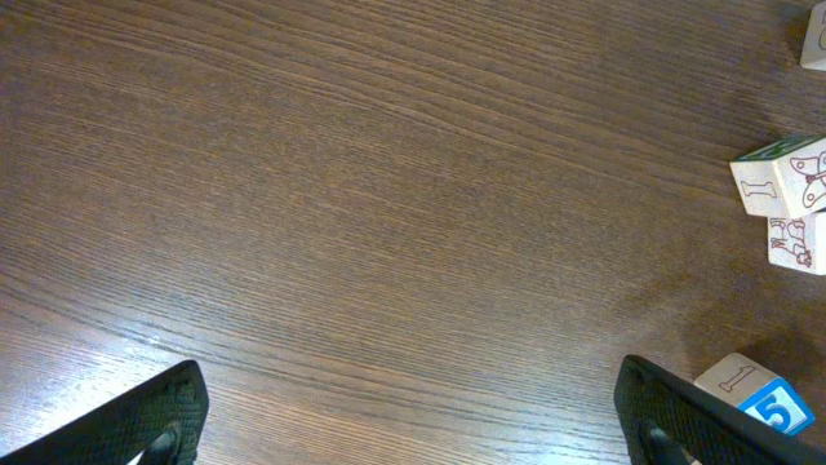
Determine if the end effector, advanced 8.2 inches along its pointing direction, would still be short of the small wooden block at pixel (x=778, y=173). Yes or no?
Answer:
No
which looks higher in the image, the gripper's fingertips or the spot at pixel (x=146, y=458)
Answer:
The gripper's fingertips
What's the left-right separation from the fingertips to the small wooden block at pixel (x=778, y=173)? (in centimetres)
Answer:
Right: 17.1 centimetres
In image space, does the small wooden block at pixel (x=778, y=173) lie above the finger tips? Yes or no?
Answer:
Yes
